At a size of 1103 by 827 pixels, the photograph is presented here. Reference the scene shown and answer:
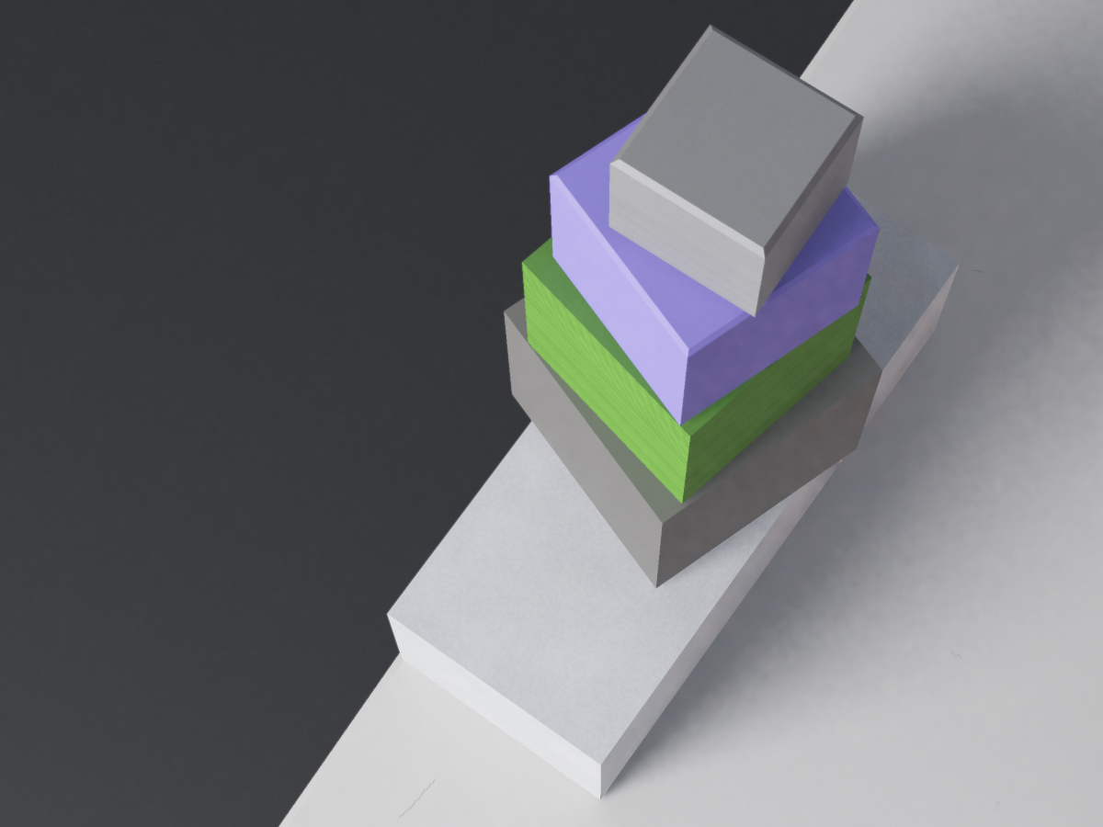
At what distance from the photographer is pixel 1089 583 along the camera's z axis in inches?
22.18

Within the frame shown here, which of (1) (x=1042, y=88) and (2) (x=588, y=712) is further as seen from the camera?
(1) (x=1042, y=88)

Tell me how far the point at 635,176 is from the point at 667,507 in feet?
0.353

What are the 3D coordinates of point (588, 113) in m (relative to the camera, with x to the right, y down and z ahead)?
(0.019, -0.153, 1.322)

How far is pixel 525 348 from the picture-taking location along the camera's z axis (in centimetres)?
48.9

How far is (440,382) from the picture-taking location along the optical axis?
127.9cm

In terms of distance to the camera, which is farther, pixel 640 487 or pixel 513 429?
pixel 513 429

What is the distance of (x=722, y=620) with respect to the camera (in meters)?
0.552

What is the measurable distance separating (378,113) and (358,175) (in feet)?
0.116

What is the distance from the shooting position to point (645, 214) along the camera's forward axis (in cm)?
38.9

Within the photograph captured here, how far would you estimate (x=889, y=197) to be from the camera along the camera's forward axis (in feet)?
1.939

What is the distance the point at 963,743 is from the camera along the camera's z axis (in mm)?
553

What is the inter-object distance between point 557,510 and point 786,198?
16.0cm

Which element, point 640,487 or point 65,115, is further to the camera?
point 65,115

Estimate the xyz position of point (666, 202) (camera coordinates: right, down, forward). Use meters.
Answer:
(0.017, -0.031, 0.379)

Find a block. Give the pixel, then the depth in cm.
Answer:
(733, 169), 37.8 cm

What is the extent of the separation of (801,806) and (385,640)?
0.704 m

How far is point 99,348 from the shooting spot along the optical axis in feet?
4.224
